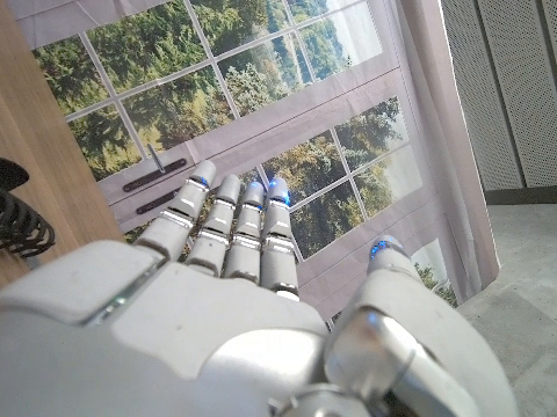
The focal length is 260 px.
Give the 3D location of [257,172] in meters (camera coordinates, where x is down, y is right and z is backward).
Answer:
(-0.073, -0.046, -0.572)

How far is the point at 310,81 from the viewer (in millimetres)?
596

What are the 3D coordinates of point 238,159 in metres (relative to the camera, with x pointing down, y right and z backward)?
(-0.097, -0.084, -0.560)

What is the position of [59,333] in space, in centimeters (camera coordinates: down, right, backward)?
(2.3, -4.3, -5.2)

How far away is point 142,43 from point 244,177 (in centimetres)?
29.9

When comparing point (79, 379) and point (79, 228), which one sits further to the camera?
point (79, 228)

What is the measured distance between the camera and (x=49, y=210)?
12.24 inches

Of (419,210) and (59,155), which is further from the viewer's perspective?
(419,210)

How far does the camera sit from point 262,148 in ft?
1.883

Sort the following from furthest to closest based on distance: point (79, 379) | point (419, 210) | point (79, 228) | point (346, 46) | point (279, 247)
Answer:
point (419, 210) > point (346, 46) > point (79, 228) > point (279, 247) > point (79, 379)

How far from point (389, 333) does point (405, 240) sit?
71.4 centimetres

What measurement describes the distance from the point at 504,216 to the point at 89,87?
64.00 inches

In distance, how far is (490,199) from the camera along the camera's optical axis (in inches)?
53.96

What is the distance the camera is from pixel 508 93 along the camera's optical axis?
1125mm

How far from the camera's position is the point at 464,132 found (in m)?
0.695

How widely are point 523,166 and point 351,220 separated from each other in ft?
3.675

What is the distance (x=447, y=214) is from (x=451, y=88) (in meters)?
0.310

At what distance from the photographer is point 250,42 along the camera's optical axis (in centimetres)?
55.9

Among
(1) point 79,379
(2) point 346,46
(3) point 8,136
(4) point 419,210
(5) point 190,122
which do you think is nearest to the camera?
(1) point 79,379

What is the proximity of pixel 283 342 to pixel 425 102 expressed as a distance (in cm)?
77.2

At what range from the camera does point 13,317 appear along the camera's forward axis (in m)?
0.052

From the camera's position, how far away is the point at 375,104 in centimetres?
64.1

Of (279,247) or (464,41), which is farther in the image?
(464,41)
